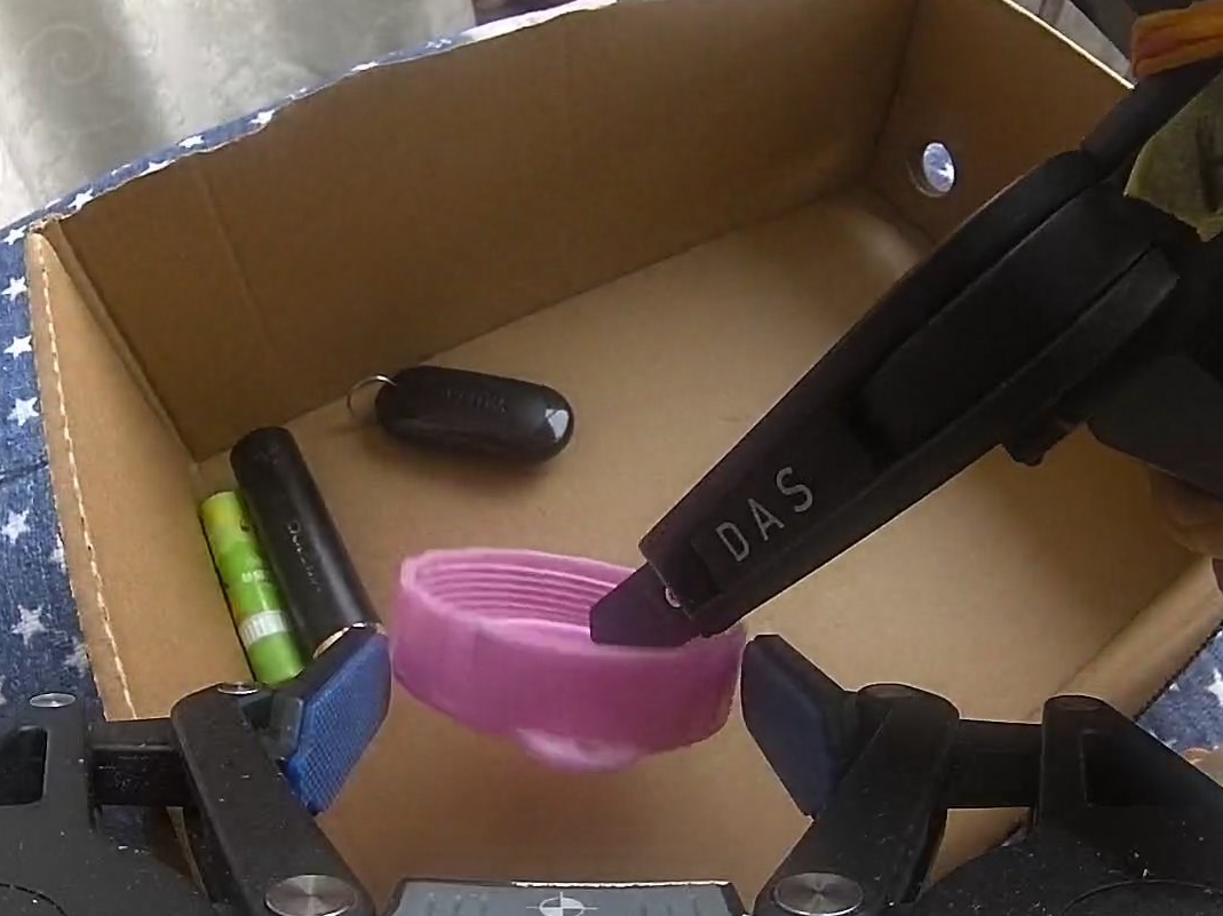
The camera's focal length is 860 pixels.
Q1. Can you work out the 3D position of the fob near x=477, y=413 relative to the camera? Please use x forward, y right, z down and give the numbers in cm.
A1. (26.2, -2.7, -1.1)

